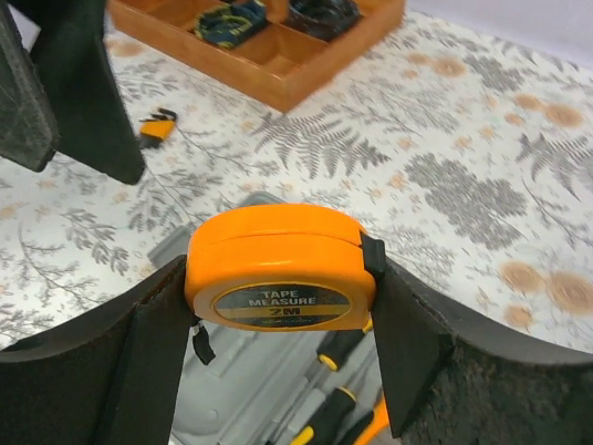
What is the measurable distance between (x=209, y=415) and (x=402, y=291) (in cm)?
24.1

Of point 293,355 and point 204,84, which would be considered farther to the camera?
point 204,84

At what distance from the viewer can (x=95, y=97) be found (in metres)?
0.20

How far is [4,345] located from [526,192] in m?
0.48

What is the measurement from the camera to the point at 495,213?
413 millimetres

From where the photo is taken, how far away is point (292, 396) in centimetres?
29.5

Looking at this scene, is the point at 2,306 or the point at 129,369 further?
the point at 2,306

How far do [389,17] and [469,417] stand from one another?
610 mm

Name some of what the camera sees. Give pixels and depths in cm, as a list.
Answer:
- round orange tape measure [280, 262]: 10.8 cm
- open grey case [226, 407]: 30.5 cm

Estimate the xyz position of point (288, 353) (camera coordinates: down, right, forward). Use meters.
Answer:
(0.097, -0.006, 0.323)

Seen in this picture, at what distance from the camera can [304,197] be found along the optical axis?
0.43 m

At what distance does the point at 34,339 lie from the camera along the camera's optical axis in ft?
0.26

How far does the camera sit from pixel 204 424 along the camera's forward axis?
29.9 cm

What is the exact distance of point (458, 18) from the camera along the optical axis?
62.6cm

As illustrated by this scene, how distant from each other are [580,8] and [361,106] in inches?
11.82

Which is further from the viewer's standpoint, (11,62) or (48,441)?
(11,62)

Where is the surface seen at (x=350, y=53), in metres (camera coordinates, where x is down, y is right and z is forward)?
(-0.216, 0.069, 0.551)

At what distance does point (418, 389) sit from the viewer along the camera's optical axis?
0.10 m
